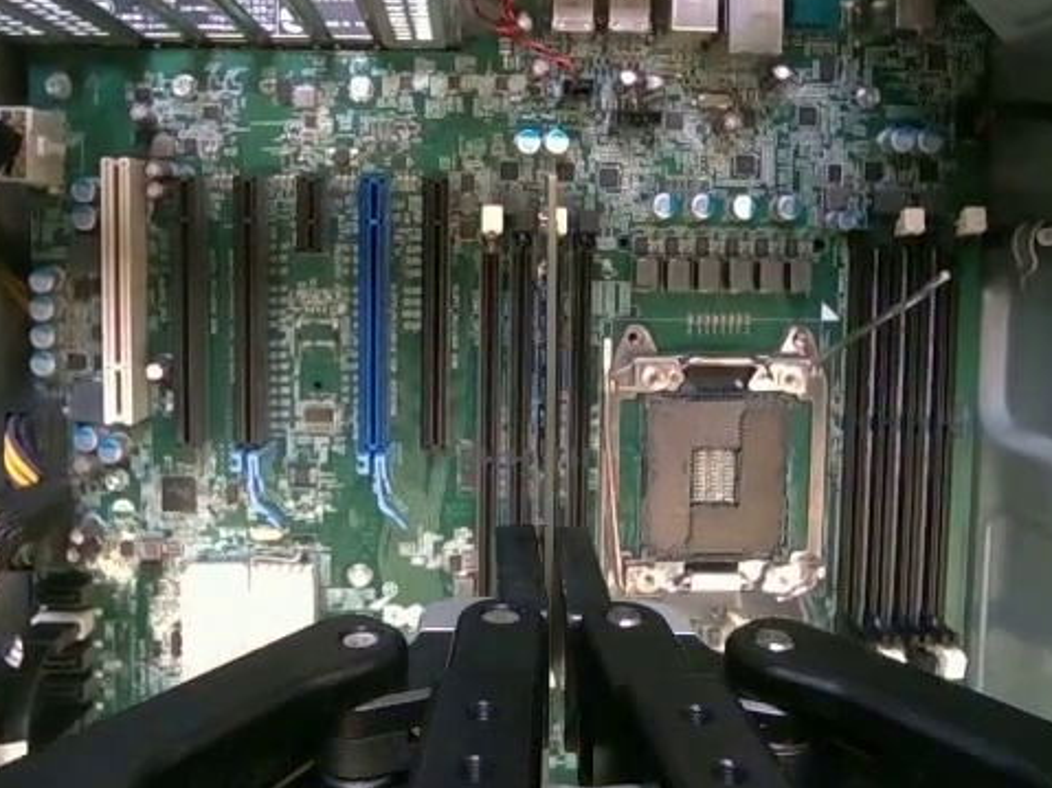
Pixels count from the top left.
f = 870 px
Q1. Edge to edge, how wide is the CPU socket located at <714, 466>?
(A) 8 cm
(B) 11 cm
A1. (A) 8 cm

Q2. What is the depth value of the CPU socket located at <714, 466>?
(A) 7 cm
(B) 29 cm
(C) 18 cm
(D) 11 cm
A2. (B) 29 cm

